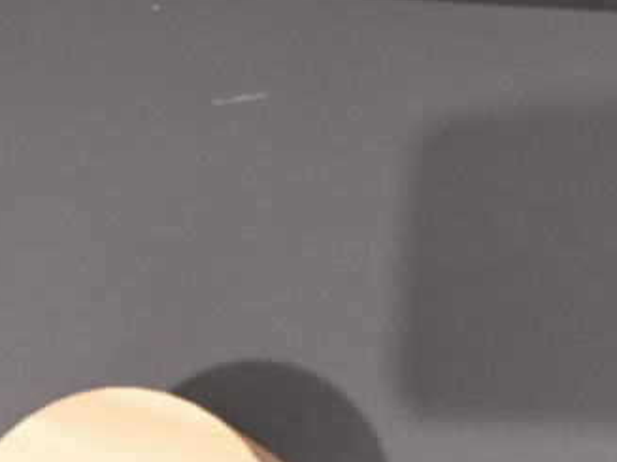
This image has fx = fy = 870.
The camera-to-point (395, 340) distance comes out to 10.7 cm.
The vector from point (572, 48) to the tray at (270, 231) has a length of 4.5 cm.
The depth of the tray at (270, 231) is 11.5 cm.
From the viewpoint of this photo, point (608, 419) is 10.1 cm away.
